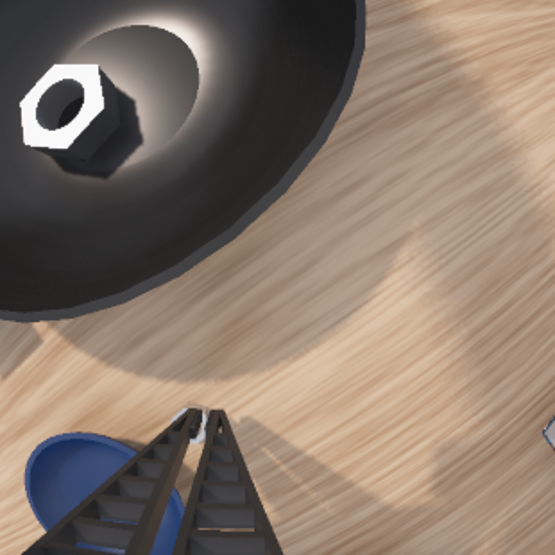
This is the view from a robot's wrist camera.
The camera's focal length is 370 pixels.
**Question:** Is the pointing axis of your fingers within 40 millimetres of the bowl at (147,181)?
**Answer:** No.

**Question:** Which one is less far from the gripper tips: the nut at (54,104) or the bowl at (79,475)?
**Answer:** The bowl.

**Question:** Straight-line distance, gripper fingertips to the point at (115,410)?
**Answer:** 52 millimetres.

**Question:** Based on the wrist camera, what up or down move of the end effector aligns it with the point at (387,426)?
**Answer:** 16 millimetres down.

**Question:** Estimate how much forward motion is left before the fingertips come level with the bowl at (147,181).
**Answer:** 11 millimetres.

